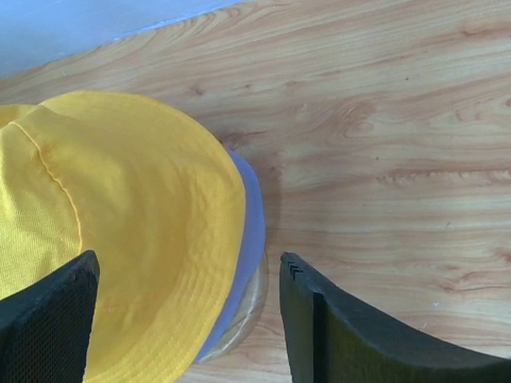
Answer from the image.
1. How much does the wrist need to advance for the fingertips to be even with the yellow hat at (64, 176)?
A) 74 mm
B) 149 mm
A
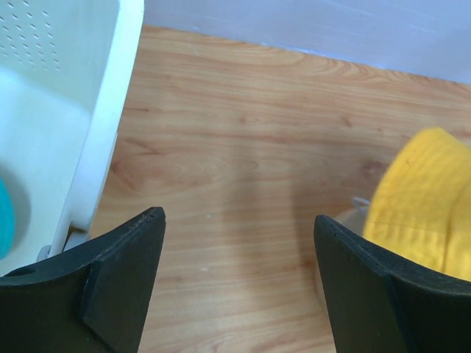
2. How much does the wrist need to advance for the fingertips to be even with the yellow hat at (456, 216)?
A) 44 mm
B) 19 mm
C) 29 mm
C
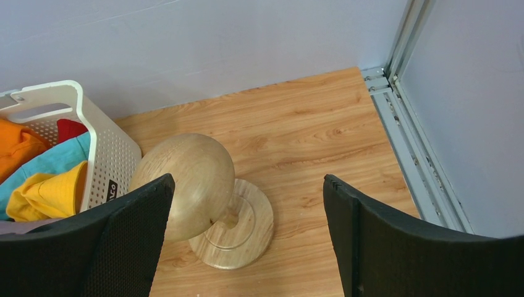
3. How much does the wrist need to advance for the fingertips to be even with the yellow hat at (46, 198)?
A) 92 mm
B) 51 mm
A
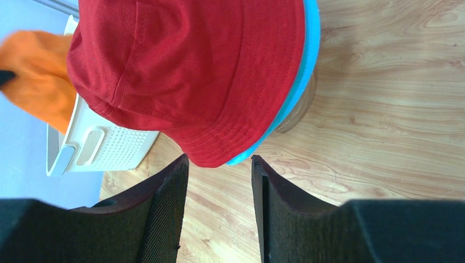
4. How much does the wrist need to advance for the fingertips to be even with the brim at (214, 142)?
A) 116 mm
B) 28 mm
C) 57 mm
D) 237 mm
C
